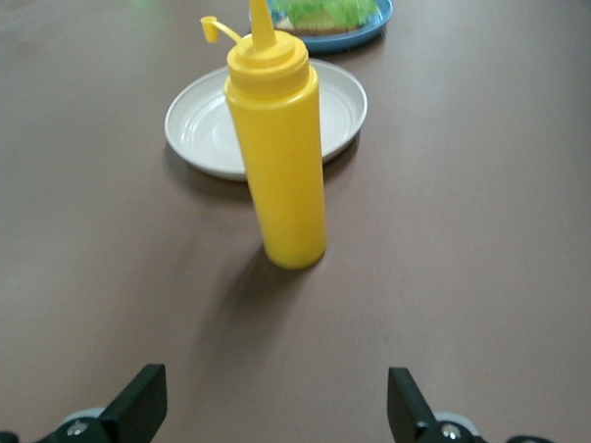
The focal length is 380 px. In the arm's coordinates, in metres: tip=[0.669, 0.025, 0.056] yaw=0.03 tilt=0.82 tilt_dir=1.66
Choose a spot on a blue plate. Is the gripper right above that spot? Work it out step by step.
Blue plate: at (336, 43)
Where the gripper would land: (294, 414)
Offset right in the image ≈ 0.055 m
Offset up in the image ≈ 0.419 m
Image right, in the arm's axes = (cos(yaw), sin(yaw)) = (cos(0.03), sin(0.03)) = (1.000, 0.030)
Image up, in the arm's axes = (-sin(yaw), cos(yaw)) = (-0.030, 1.000)
Move = offset right × image right + offset up × image up = 0.055 × (1.000, 0.030) + 0.419 × (-0.030, 1.000) = (0.042, 0.421) m
Target = tip + move = (0.669, 0.025) + (0.042, 0.421) = (0.711, 0.446) m
Distance to move = √(0.042² + 0.421²) = 0.423 m
Lined up (within 0.02 m)? 0.423 ≥ 0.02, so no
